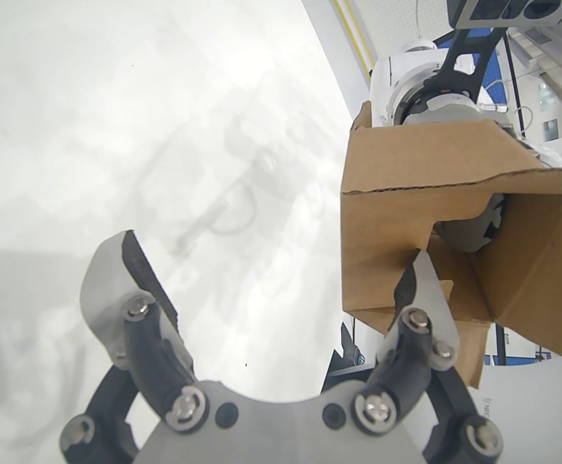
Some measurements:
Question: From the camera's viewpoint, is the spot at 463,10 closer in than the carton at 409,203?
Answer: No.

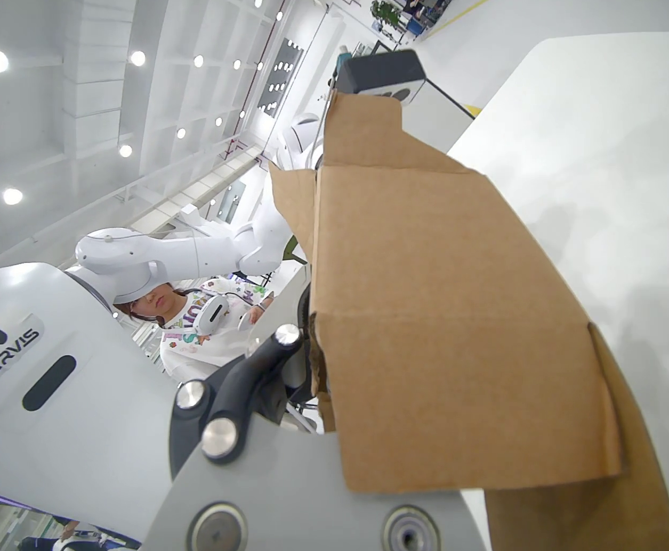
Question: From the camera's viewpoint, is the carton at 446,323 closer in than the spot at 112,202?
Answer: Yes.

